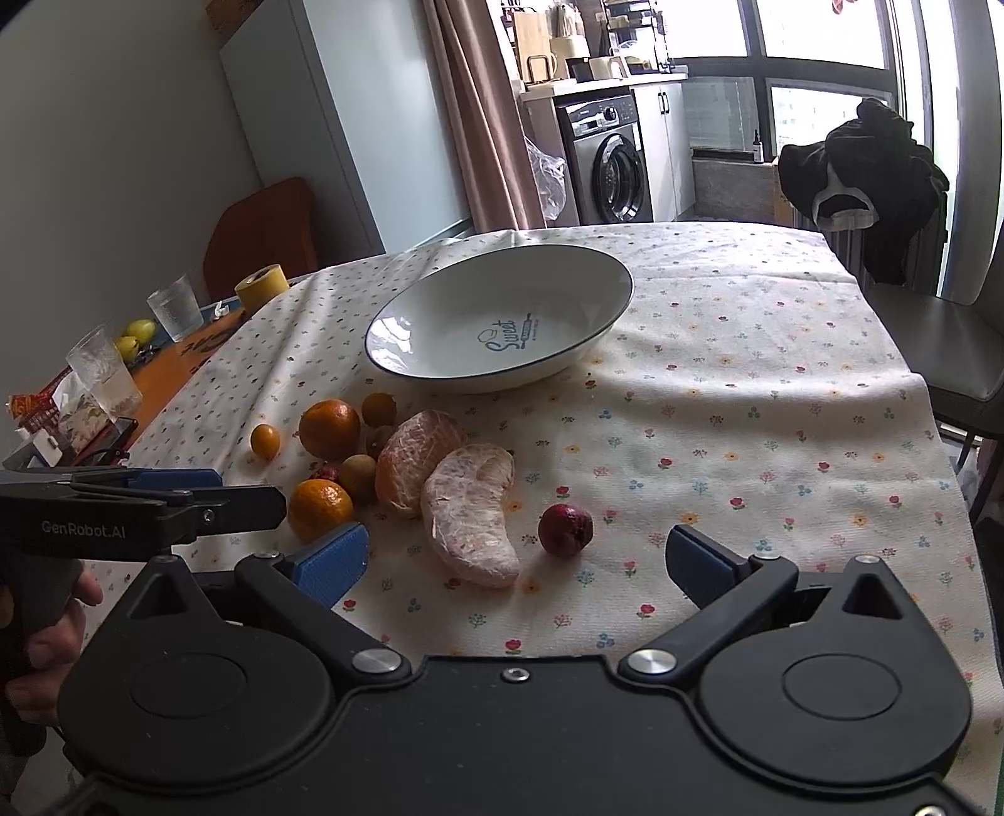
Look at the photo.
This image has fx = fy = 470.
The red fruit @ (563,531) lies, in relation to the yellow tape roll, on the right side of it in the image.
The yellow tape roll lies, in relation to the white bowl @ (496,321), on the left side of it in the image.
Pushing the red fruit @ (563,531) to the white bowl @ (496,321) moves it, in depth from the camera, farther
